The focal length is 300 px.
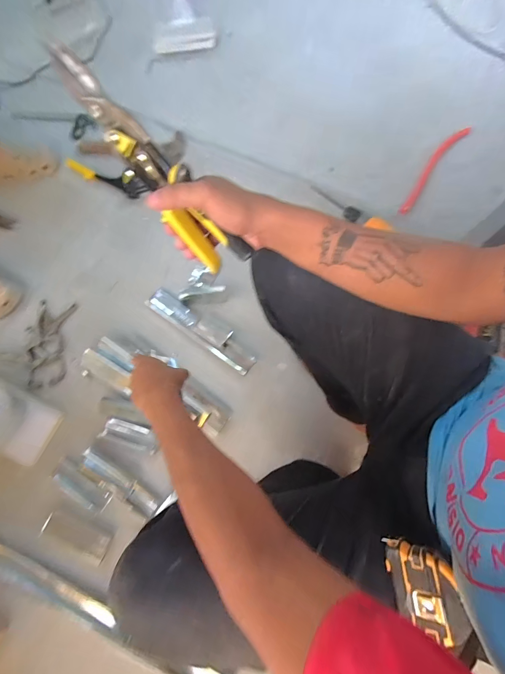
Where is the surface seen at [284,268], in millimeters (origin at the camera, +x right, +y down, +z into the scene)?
(38, -81, 360)

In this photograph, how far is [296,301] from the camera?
37.8cm

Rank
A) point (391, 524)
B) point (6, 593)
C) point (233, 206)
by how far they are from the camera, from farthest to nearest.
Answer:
point (6, 593) > point (391, 524) > point (233, 206)

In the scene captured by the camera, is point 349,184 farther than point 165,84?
No

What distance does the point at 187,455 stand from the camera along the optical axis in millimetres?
309

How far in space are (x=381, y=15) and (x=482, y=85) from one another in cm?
42.1

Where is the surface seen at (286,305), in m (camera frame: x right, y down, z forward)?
(0.044, -0.040, 0.387)

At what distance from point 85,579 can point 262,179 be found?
99.8 cm

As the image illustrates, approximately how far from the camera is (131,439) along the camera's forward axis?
0.672 metres

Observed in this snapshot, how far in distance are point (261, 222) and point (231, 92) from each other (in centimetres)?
101.3

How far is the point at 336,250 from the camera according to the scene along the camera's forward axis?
326 mm

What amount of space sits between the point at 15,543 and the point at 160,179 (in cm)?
77.1

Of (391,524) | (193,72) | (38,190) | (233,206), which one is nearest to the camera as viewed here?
(233,206)

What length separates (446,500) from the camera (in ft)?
1.001

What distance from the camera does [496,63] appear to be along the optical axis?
994 mm

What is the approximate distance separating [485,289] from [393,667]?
31.3cm

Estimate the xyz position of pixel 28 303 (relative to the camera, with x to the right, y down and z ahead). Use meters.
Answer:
(-0.558, -0.082, 0.752)

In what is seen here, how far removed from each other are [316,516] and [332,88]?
1226mm

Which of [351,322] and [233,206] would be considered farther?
[351,322]

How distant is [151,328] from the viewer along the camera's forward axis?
0.729 metres

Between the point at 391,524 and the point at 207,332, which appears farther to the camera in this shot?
the point at 207,332

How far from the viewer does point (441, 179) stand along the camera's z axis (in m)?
0.858

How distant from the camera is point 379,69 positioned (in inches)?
38.36
